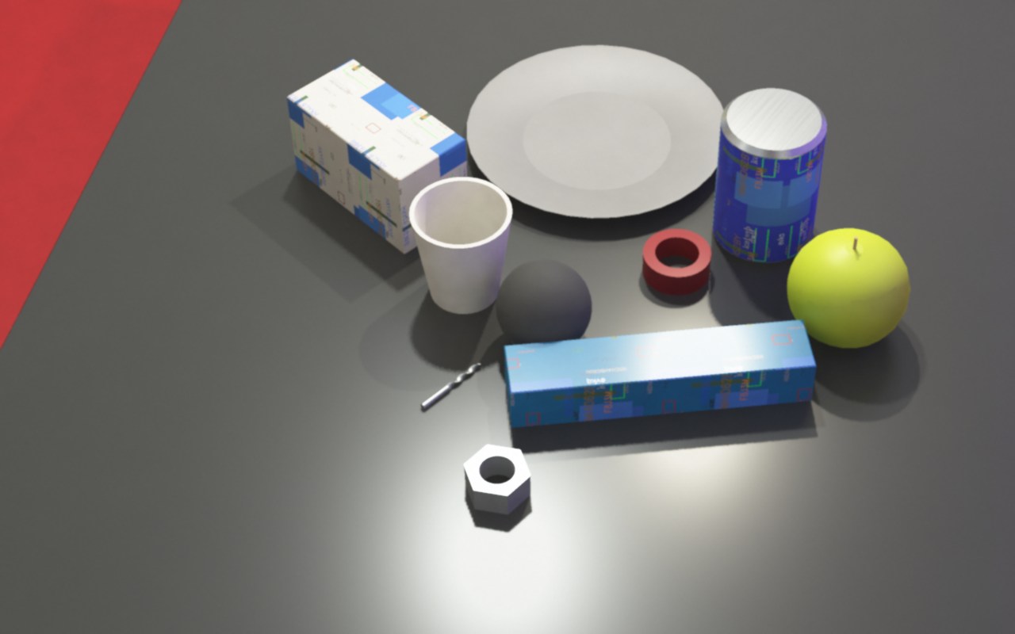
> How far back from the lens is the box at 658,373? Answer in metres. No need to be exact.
1.3 m.
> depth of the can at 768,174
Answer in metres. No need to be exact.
1.3 m.
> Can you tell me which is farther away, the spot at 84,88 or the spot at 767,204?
The spot at 84,88.
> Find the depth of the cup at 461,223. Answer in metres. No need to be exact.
1.4 m.
